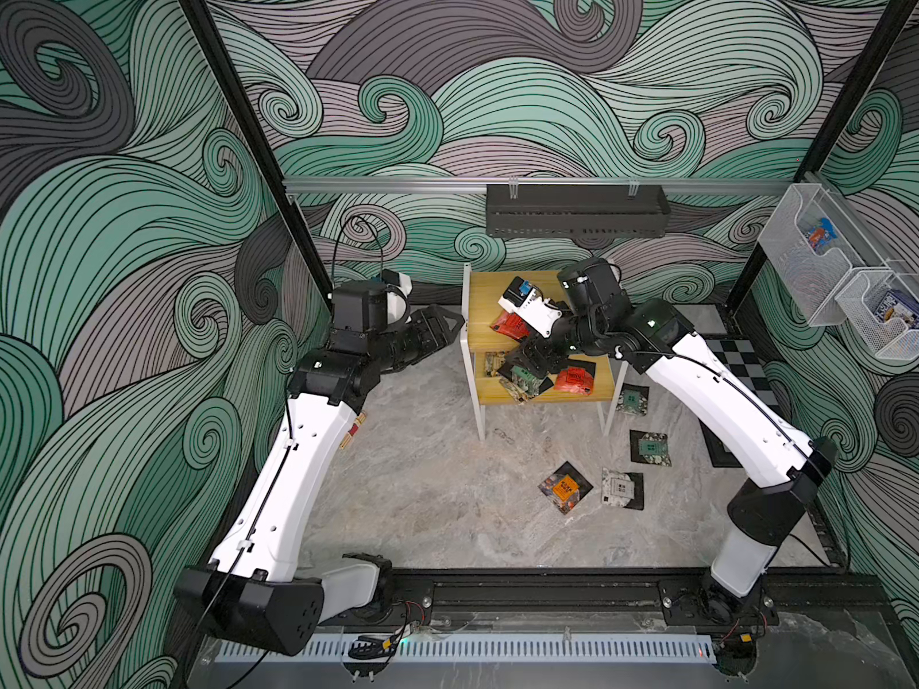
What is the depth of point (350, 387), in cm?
47.5
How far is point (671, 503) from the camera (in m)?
0.869
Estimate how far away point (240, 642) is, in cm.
41.1
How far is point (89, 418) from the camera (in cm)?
55.0
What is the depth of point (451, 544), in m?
0.818
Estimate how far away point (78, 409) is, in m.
0.538
